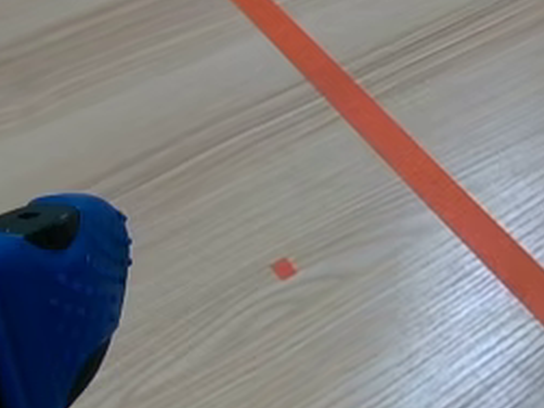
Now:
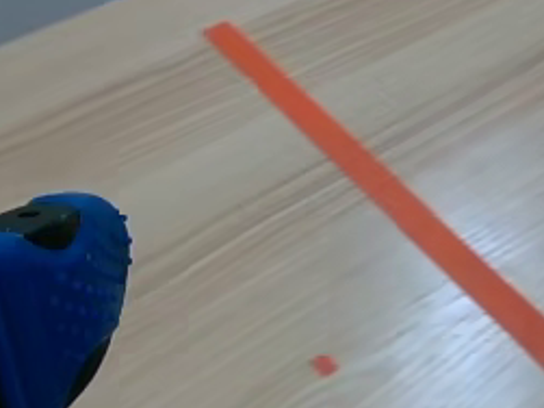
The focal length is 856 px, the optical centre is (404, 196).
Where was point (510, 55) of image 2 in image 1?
out of view
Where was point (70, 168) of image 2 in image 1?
[56, 81]
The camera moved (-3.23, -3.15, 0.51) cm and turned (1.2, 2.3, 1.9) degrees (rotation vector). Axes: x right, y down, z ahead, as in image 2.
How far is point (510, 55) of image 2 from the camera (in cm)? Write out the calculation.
Same point in image 1: out of view, so can't triangulate
Depth by eye ≈ 51.8 cm
